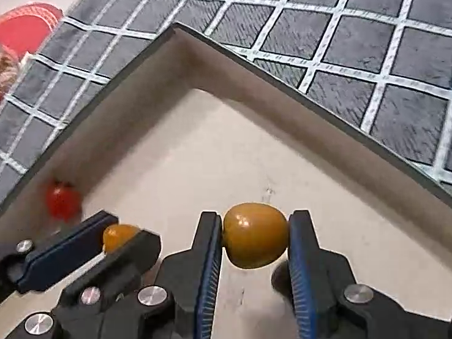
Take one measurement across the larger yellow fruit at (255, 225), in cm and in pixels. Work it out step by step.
Physical size ≈ 2.2 cm
Edge pixels: (255, 202), (255, 269)
Size in pixels = 269 - 202 = 67 px
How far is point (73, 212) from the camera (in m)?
0.195
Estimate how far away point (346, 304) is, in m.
0.076
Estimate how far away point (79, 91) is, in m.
0.257
